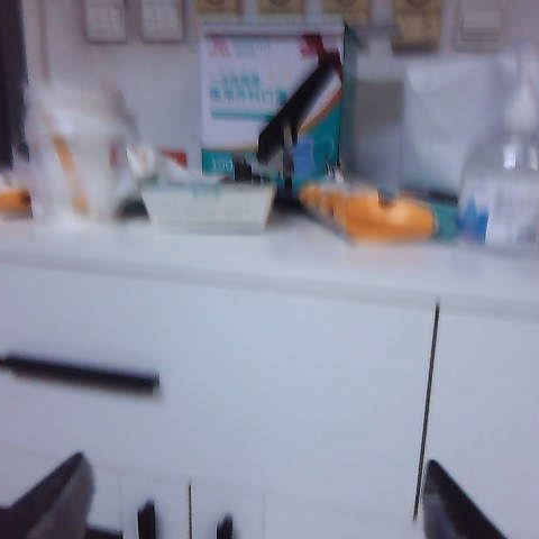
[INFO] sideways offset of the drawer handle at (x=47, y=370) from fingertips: left by 22.0 centimeters
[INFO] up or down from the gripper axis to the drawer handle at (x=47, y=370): down
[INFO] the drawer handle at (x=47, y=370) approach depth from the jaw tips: 27.0 centimeters
